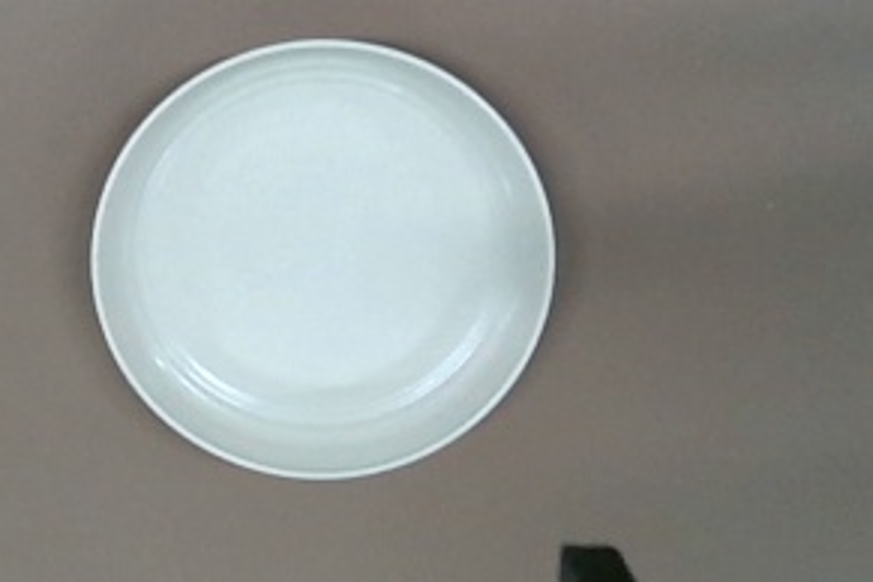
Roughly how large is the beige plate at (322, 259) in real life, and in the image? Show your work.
Real span ≈ 19.8 cm
Opposite edges: (91, 259), (553, 259)
Apparent span = 553 - 91 = 462 px
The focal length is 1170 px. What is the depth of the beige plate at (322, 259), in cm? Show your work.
Distance from the camera = focal length × real span / apparent span = 1170 × 19.8 / 462 = 50.1 cm
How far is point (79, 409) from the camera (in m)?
0.538
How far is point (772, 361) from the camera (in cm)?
53.2
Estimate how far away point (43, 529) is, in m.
0.554
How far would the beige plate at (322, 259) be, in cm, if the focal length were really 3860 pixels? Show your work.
Distance from the camera = focal length × real span / apparent span = 3860 × 19.8 / 462 = 165.4 cm
